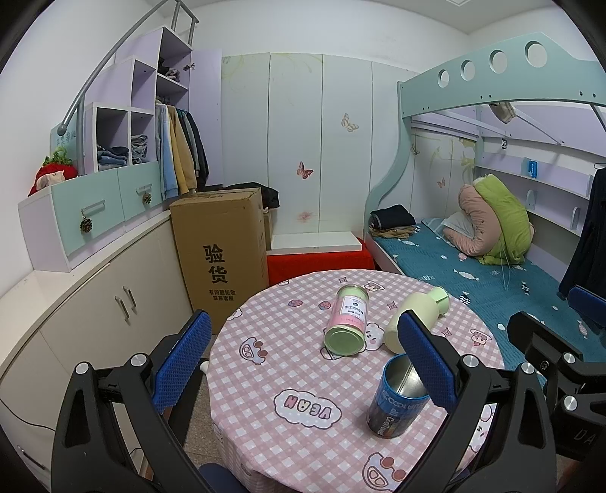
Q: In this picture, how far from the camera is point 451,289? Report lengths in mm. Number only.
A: 1030
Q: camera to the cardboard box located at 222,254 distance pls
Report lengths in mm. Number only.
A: 1175
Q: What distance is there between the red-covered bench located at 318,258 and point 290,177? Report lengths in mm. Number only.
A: 681
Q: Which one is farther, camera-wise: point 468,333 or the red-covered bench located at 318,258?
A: red-covered bench located at 318,258
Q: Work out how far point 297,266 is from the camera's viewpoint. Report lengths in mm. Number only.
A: 1597
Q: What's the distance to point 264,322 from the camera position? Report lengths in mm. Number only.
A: 472
